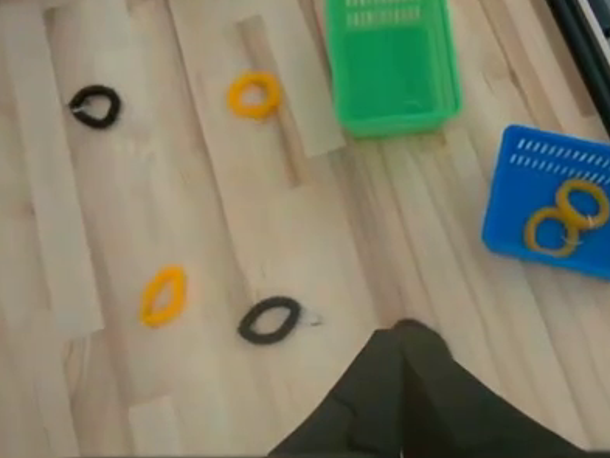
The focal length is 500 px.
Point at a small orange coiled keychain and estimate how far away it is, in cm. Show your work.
Position in the image: (263, 79)
Edge pixels: (227, 95), (280, 95)
Size in the image = 280 - 227 = 53 px
Physical size: about 5.5 cm
Distance from the camera = focal length * physical size / size in the image = 500 * 5.5 / 53 = 51.9 cm
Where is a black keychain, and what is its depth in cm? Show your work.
Position in the image: (90, 92)
Edge pixels: (82, 121), (114, 90)
Size in the image = sqrt((114 - 82)^2 + (121 - 90)^2) = 45 px
Physical size: about 4.7 cm
Distance from the camera = focal length * physical size / size in the image = 500 * 4.7 / 45 = 52.2 cm
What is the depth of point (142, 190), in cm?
50.5
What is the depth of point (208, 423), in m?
0.454
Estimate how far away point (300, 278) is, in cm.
48.0
